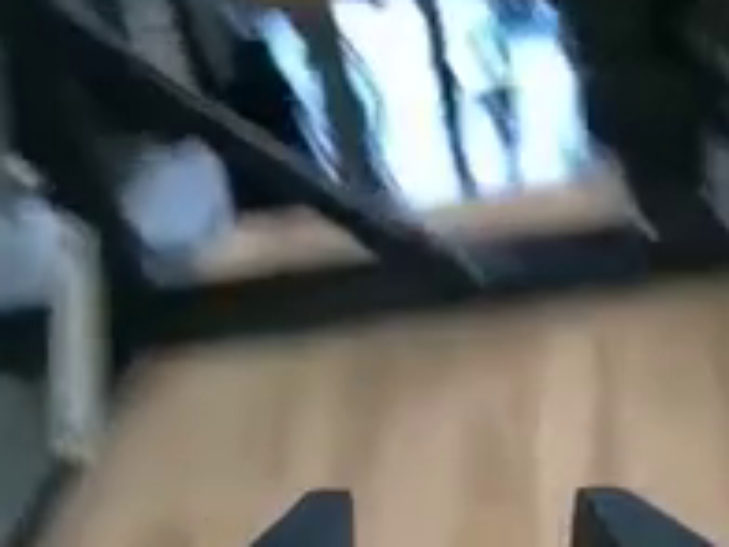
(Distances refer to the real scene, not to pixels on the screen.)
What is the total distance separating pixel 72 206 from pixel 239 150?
0.118 meters

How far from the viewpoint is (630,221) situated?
0.784 meters

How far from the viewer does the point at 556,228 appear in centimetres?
80.6

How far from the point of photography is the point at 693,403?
63.7cm

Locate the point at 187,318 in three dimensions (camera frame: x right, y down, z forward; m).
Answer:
(-0.120, 0.031, 0.827)

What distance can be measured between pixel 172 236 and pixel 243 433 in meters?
0.170

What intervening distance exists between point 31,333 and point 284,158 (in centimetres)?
24.8

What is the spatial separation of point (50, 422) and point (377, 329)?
0.221 meters

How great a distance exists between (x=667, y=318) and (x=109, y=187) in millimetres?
350

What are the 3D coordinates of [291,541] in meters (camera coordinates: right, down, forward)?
(-0.006, 0.020, 0.091)

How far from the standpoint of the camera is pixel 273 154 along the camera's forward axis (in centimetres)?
74.2

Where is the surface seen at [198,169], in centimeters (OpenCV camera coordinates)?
(-11.2, -6.9, 82.6)

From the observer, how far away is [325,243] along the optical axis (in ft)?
2.815

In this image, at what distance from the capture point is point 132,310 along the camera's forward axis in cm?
81.0

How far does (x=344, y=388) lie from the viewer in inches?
28.83

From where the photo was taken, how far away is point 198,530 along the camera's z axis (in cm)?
64.2

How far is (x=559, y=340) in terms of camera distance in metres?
0.722

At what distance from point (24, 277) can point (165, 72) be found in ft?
0.727
